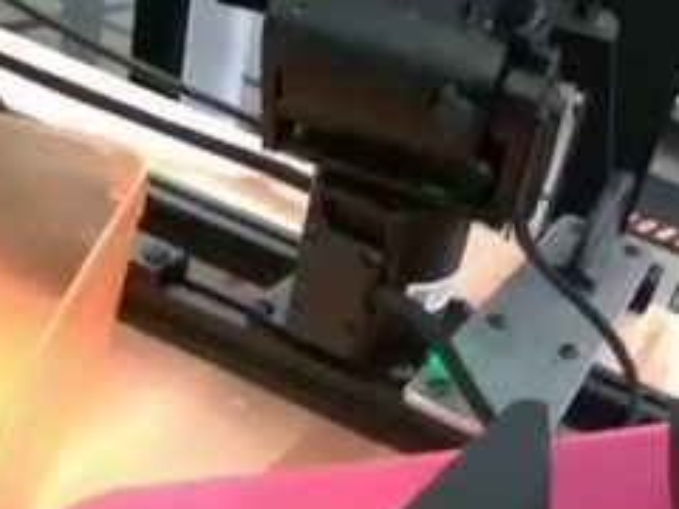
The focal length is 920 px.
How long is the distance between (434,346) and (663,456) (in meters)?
0.10

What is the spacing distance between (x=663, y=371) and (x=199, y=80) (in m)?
1.15

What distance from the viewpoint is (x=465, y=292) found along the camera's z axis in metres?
0.34

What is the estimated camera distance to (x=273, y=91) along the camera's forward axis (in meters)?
0.28

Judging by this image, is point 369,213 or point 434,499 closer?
point 434,499

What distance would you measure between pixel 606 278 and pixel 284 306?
14.7 centimetres

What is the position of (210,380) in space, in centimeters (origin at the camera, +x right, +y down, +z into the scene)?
(-4.3, 4.4, 33.2)

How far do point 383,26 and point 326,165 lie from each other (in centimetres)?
5.2

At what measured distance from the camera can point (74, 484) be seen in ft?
0.93

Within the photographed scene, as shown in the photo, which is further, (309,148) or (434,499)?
(309,148)

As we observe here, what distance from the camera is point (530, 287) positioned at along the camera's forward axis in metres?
0.36

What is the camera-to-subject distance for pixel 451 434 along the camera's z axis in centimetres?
30.4

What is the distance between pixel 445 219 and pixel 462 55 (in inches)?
2.39

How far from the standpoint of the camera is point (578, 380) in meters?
0.32

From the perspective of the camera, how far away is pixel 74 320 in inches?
10.33

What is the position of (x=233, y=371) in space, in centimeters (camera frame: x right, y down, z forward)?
(-3.6, 4.2, 33.6)

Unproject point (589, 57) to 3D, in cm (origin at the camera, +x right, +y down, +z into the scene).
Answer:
(12.4, -9.8, 43.9)

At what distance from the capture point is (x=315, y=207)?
0.31 meters

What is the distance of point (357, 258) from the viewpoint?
0.30 meters

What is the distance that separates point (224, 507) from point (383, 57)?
0.427 feet
